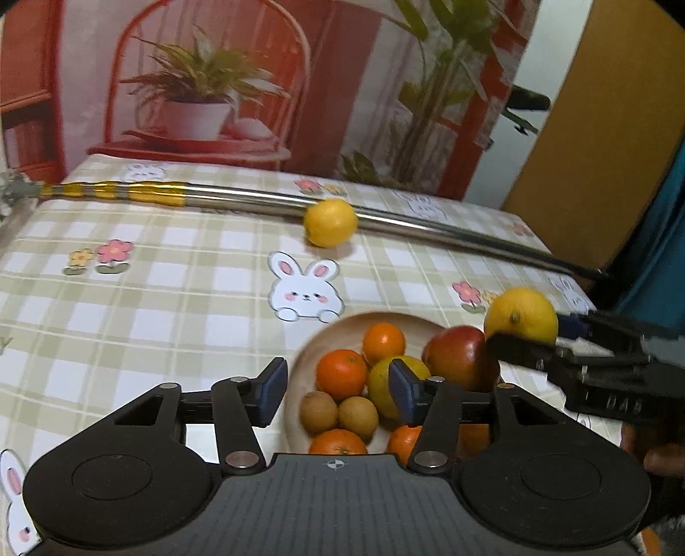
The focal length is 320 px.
Judging by the image, how wide do you think the yellow fruit at pixel x=332, y=219 is? Answer in a sentence. Answer: That'd be about 2.4 in.
I'm trying to tell which is farther from the camera, the yellow fruit at pixel x=332, y=219 or the red apple. Answer in a sentence. Answer: My answer is the yellow fruit.
